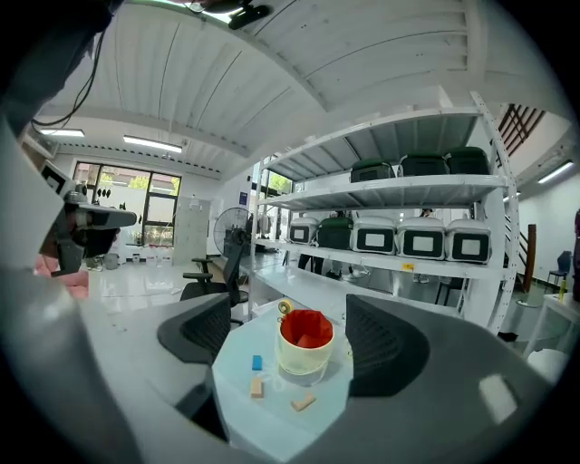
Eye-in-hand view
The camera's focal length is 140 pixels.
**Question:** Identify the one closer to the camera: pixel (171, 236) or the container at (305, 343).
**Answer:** It's the container at (305, 343).

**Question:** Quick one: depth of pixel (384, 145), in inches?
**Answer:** Estimated at 33.0 inches.

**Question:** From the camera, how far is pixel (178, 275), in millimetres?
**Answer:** Pixel (178, 275) sits about 2312 millimetres away.

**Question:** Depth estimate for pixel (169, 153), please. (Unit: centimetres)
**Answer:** The depth is 255.4 centimetres.

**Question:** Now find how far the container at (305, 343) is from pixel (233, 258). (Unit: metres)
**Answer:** That's roughly 1.162 metres.

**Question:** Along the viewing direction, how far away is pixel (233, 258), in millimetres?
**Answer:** Approximately 1297 millimetres.

